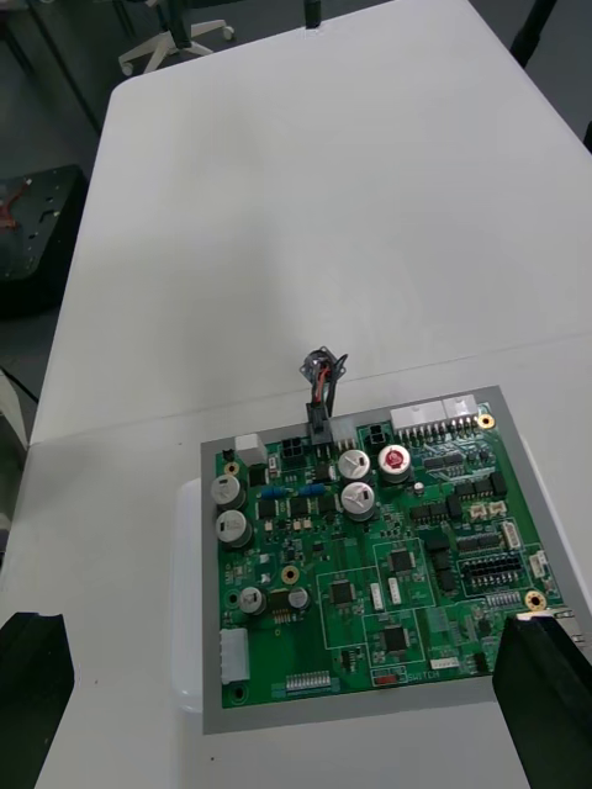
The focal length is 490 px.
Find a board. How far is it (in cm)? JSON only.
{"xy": [438, 571], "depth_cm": 24.9}
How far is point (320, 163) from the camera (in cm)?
71.6
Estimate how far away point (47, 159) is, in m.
2.484
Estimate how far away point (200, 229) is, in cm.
68.9
